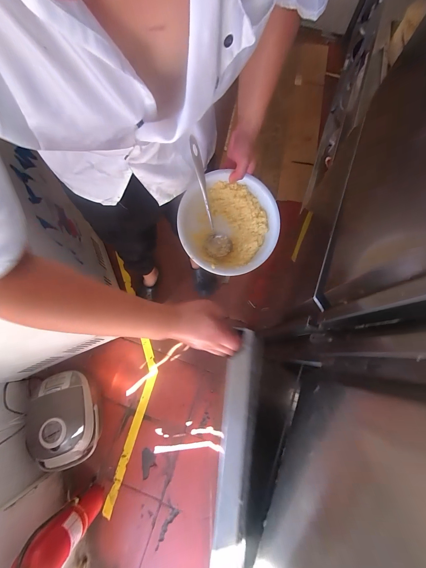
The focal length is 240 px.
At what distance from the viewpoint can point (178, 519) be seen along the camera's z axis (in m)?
1.11

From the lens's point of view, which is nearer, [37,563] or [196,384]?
[37,563]

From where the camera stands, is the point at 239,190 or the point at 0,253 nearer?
the point at 0,253

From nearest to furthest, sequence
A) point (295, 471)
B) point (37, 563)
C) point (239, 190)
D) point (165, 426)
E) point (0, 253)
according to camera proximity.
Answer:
point (0, 253)
point (295, 471)
point (239, 190)
point (37, 563)
point (165, 426)

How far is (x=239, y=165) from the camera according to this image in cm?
53.5

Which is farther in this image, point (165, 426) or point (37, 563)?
point (165, 426)

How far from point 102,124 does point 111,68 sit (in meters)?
0.08

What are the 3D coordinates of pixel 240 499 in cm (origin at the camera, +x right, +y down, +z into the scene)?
(4.4, 34.0, 37.6)

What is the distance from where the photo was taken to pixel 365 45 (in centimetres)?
117.2

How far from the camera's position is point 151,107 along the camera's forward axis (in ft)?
0.95

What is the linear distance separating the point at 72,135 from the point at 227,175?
0.36 metres

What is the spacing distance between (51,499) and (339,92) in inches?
100.96

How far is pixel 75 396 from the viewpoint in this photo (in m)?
1.06

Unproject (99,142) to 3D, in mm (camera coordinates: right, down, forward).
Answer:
(-147, -183, 308)

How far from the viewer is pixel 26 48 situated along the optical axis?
0.17 m

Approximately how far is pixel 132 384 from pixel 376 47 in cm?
166.1

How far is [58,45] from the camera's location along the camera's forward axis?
179mm

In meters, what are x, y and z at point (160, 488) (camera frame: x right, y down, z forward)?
(-0.246, 0.962, 1.122)

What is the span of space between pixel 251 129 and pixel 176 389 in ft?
3.90

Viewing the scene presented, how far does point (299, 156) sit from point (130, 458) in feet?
6.64

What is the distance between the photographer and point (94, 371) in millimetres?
1249

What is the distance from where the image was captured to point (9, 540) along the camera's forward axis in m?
0.81

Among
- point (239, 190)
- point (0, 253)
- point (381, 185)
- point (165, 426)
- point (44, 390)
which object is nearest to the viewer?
point (0, 253)
